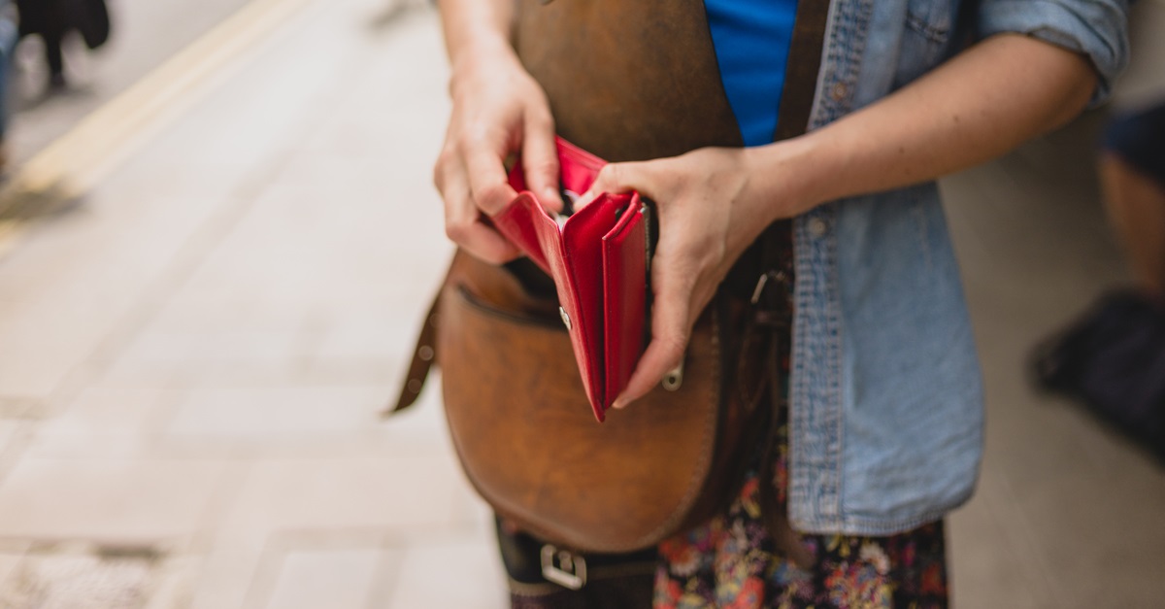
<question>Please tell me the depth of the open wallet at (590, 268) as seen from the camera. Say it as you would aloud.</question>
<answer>sixty-two centimetres</answer>
